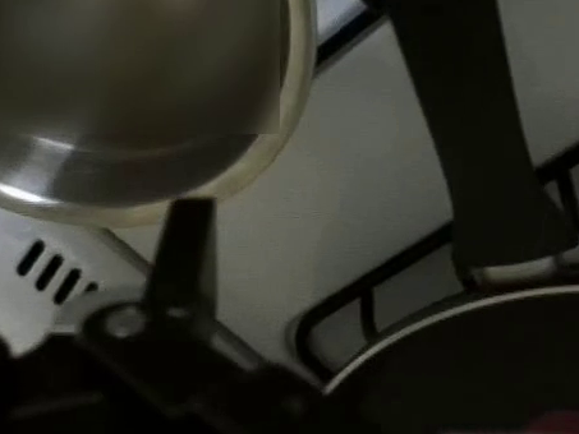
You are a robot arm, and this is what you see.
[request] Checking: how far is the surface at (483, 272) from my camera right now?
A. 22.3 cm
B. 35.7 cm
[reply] B
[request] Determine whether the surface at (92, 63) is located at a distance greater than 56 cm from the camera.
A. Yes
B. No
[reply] B
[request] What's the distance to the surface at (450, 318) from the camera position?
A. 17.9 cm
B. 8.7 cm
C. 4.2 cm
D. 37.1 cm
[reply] D
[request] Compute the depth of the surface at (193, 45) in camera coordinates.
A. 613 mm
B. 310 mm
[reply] B
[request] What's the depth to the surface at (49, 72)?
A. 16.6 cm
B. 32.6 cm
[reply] B
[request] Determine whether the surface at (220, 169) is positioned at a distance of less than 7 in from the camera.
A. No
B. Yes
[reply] A
